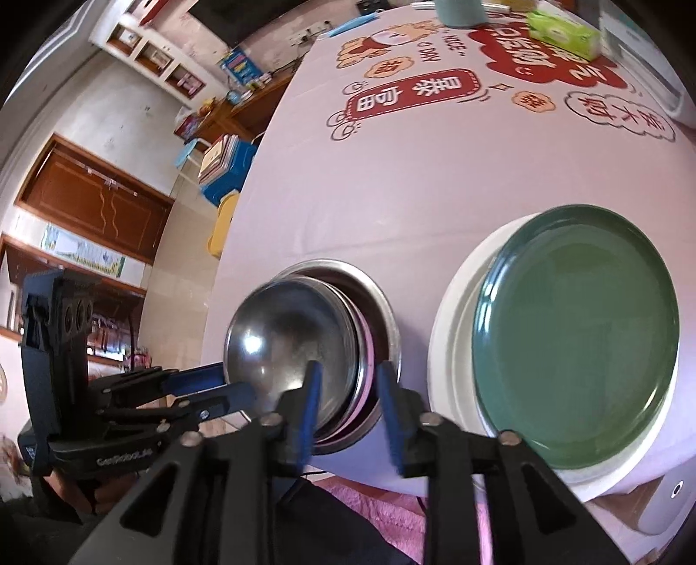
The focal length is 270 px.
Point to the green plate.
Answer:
[579, 339]

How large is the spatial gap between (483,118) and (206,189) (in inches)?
50.93

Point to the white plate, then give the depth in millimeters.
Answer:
[453,322], 182 millimeters

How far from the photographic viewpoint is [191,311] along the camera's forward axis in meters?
1.77

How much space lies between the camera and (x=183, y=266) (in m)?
2.03

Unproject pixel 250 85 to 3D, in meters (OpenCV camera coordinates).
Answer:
(-0.840, -1.821, 1.603)

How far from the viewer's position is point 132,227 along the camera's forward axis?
2.33m

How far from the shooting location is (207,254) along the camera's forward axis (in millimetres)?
1852

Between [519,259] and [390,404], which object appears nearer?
[390,404]

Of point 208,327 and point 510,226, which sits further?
point 208,327

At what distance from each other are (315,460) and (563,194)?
346 mm

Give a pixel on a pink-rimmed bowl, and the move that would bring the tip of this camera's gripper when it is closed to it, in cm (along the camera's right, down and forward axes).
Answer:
(368,348), offset (1.0, -0.7, 3.1)

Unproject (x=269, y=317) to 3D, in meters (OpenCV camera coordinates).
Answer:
(-0.059, 0.014, 0.192)

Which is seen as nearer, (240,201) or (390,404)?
(390,404)

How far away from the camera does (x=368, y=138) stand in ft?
0.98

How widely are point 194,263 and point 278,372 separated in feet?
7.11

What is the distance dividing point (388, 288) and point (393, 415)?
0.16 meters

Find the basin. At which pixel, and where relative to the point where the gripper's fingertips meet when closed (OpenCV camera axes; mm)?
(383, 304), offset (22, -33, 47)

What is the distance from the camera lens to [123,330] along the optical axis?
8.751 feet

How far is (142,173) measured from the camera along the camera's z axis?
229.0cm

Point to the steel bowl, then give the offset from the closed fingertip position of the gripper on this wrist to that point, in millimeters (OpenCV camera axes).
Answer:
[287,330], offset (-46, -14, 59)

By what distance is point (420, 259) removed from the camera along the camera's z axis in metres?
0.23
